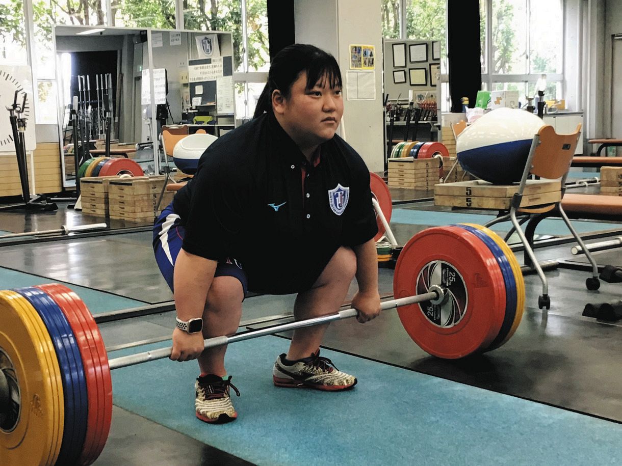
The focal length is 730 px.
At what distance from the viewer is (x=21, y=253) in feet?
15.9

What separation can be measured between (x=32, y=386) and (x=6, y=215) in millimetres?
6426

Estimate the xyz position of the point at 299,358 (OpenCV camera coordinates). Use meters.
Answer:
(-0.03, 0.37, 2.14)

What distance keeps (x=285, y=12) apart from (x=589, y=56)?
736 centimetres

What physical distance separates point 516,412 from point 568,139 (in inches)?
63.9

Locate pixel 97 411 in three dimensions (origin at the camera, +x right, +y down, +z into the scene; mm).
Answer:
(-417, 348, 1430)

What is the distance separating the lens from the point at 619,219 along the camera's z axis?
3.36 meters

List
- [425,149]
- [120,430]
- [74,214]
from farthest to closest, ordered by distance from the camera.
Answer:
[425,149], [74,214], [120,430]

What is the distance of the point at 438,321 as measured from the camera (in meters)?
2.29

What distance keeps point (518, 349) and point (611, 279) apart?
0.61m

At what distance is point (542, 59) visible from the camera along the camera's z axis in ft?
47.4

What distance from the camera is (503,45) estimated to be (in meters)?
13.8

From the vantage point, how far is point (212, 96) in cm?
991

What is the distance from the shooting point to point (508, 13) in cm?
1387

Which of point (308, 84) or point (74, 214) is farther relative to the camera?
point (74, 214)

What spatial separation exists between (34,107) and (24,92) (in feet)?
1.86

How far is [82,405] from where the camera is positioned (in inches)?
55.7

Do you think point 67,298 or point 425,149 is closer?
point 67,298

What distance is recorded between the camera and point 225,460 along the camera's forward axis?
5.37 feet

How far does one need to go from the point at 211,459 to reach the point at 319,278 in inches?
23.5

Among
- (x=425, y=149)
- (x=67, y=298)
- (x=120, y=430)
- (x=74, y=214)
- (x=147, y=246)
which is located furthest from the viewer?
(x=425, y=149)

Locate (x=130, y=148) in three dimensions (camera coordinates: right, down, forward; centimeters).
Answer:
(-231, -108, 934)
